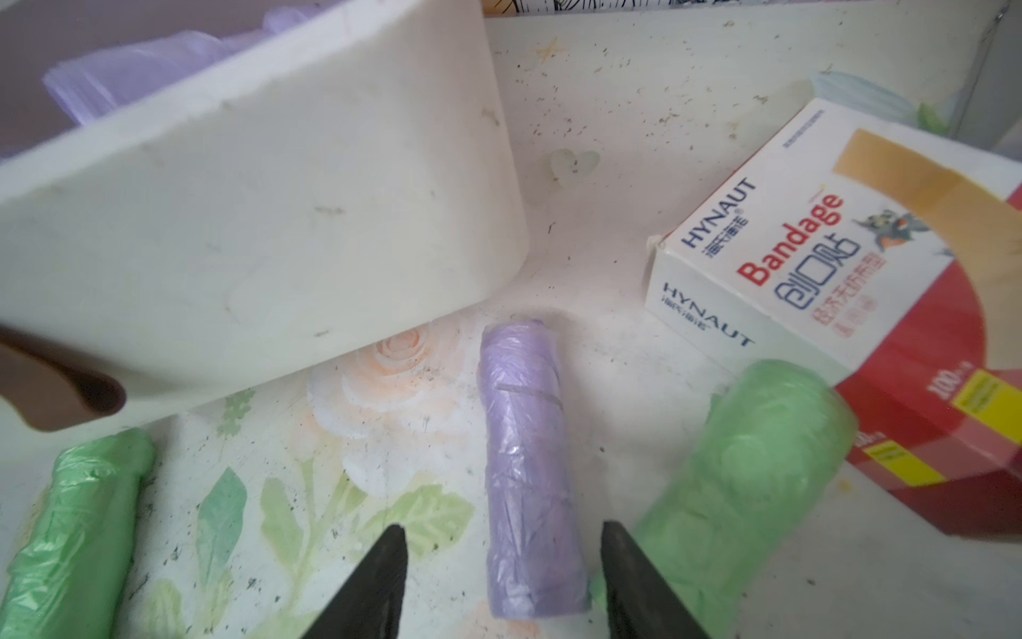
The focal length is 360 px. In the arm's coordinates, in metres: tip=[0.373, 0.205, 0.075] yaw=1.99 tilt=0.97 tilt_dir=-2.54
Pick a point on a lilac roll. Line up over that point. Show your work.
Lilac roll: pixel (534, 562)
Going straight down, the gripper lands at: (531, 537)
Gap right in the picture ≈ 0.001 m
Gap up in the picture ≈ -0.007 m
Picture right, in the arm's axes = (cos(yaw), sin(yaw)) = (cos(1.99), sin(1.99)) = (-0.407, 0.913)
Picture up, in the arm's axes = (-sin(yaw), cos(yaw)) = (-0.913, -0.407)
Move = gap right × picture right + gap up × picture up = 0.001 × (-0.407, 0.913) + (-0.007) × (-0.913, -0.407) = (0.006, 0.004) m
Target = tip + move = (0.373, 0.205) + (0.006, 0.004) = (0.379, 0.209) m
Distance to move = √(0.006² + 0.004²) = 0.007 m
Lined up to begin with (within 0.02 m)? 0.007 < 0.02, so yes
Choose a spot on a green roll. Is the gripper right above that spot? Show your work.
Green roll: pixel (775, 444)
Going straight down, the gripper lands at: (531, 537)
Gap right in the picture ≈ 0.083 m
Gap up in the picture ≈ 0.026 m
Picture right, in the arm's axes = (cos(yaw), sin(yaw)) = (cos(1.99), sin(1.99)) = (-0.407, 0.913)
Picture up, in the arm's axes = (-sin(yaw), cos(yaw)) = (-0.913, -0.407)
Move = gap right × picture right + gap up × picture up = 0.083 × (-0.407, 0.913) + 0.026 × (-0.913, -0.407) = (-0.058, 0.065) m
Target = tip + move = (0.373, 0.205) + (-0.058, 0.065) = (0.315, 0.270) m
Distance to move = √((-0.058)² + 0.065²) = 0.087 m
Lined up (within 0.02 m)? 0.087 ≥ 0.02, so no
